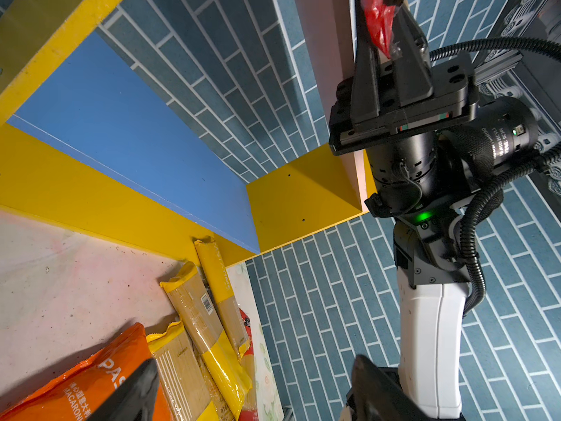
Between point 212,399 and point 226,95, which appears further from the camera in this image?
point 226,95

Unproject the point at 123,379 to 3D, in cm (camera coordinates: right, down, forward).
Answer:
(-19.9, 19.9, 26.3)

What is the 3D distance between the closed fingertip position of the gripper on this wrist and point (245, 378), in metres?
0.49

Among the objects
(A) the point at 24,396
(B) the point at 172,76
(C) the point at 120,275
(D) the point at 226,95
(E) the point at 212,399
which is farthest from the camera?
(D) the point at 226,95

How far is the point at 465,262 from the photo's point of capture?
0.24 m

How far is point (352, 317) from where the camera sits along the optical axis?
0.76 metres

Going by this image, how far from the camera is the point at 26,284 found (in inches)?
9.36

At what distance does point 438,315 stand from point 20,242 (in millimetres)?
485

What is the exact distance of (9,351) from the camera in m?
0.20

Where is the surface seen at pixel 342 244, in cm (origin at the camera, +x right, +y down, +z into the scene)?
(20.3, 11.3, 82.1)

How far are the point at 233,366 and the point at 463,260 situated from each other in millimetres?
436

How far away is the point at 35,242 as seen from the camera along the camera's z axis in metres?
0.26

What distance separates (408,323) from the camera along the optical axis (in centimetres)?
27.7

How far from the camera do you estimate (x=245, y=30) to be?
1.455 feet

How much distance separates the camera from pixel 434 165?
0.23 metres

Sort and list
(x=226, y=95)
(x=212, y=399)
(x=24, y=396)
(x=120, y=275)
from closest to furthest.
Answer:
(x=24, y=396) < (x=120, y=275) < (x=212, y=399) < (x=226, y=95)

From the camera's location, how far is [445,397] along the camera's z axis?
27.6cm

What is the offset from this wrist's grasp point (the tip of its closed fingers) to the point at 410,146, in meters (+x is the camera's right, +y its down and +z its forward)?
(0.115, -0.105, 0.120)

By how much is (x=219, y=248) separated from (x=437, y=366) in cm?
49.4

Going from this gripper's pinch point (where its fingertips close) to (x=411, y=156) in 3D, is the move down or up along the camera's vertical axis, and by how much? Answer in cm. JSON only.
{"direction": "up", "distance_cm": 9.8}

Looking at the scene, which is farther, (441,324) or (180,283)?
(180,283)

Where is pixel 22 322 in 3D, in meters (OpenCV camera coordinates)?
(-0.287, 0.115, 0.221)

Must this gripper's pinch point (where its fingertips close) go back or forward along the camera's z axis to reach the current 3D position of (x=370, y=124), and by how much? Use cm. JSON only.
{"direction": "forward", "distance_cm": 10.3}

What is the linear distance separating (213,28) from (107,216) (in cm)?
35.0

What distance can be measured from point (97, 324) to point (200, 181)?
26.6cm

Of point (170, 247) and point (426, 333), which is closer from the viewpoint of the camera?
point (426, 333)

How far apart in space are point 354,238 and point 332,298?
19.9 cm
